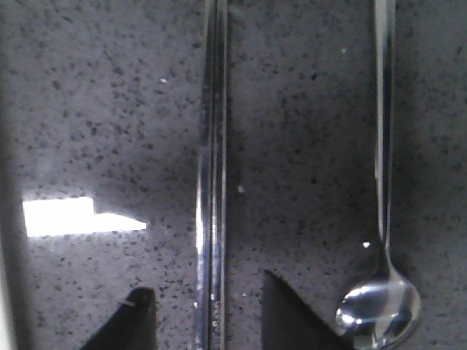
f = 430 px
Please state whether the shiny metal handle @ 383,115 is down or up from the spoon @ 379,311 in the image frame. up
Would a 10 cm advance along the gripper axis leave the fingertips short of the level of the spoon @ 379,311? no
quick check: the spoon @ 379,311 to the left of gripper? no
